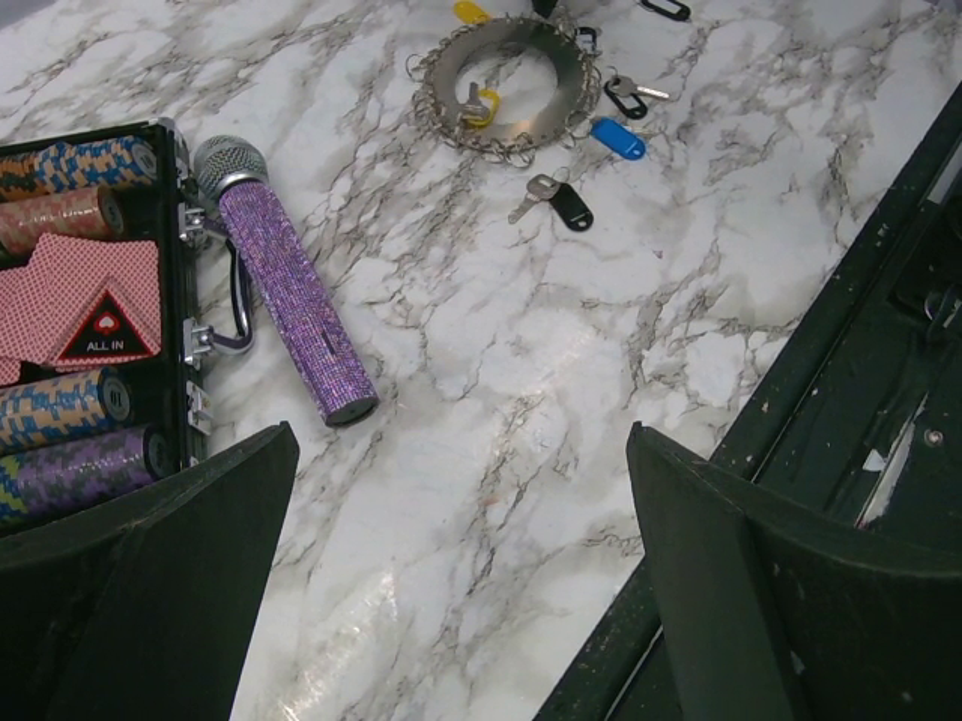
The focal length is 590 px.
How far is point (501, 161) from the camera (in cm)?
46.9
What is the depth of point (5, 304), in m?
0.38
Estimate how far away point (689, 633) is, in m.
0.11
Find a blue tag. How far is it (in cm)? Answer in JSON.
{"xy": [609, 134], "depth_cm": 47.7}
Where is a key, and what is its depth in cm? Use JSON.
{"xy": [543, 187], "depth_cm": 45.6}
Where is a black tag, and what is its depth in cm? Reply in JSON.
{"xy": [568, 206], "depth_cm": 44.7}
